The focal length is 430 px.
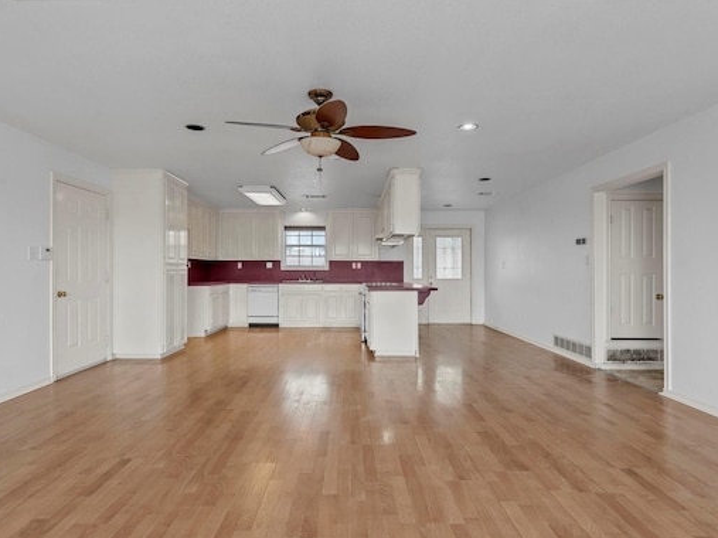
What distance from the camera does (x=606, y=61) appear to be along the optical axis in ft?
9.10

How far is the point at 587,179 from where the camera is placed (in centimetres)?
541

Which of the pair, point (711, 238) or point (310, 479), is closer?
point (310, 479)

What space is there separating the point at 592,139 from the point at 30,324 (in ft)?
19.5

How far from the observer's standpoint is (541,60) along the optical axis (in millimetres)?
2737

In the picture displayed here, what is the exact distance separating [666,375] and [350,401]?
9.84 feet

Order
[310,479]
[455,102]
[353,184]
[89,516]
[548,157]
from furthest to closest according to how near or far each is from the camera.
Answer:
1. [353,184]
2. [548,157]
3. [455,102]
4. [310,479]
5. [89,516]

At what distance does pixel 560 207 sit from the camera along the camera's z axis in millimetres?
6109

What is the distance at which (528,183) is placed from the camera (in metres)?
6.61

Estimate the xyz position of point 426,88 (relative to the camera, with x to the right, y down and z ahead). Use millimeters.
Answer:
(495, -1323, 3128)

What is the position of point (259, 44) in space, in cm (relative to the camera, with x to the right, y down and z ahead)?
(-59, -132, 249)

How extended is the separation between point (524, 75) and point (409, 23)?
1.08 meters

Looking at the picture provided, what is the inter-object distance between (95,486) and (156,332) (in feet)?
11.6

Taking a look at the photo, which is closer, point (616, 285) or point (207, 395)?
point (207, 395)

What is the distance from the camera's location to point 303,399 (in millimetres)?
3859

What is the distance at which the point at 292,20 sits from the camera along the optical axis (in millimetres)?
2249

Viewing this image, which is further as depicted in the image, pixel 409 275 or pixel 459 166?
pixel 409 275

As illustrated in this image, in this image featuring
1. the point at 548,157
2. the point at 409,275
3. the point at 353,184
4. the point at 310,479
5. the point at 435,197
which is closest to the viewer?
the point at 310,479

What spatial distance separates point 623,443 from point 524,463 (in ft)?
2.80

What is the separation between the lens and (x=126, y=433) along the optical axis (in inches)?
119

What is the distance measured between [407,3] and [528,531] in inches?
101

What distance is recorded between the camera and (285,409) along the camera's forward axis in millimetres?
3578

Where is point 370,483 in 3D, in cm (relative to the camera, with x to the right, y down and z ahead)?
(6, 117, 234)
